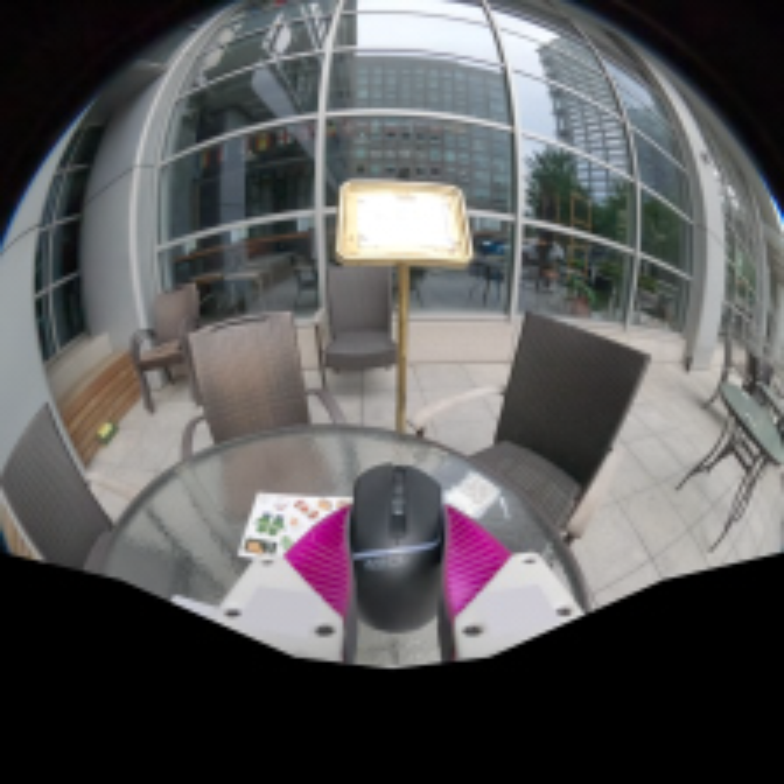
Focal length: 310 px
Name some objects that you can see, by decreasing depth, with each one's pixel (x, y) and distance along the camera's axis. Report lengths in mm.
1. brown wicker chair: [358, 299]; 2383 mm
2. brown wicker chair: [176, 313]; 2319 mm
3. green tree: [614, 218]; 2307 mm
4. green tree: [551, 176]; 2163 mm
5. brown wicker chair: [246, 372]; 1242 mm
6. brown wicker chair: [568, 393]; 983 mm
7. gold sign stand: [400, 225]; 891 mm

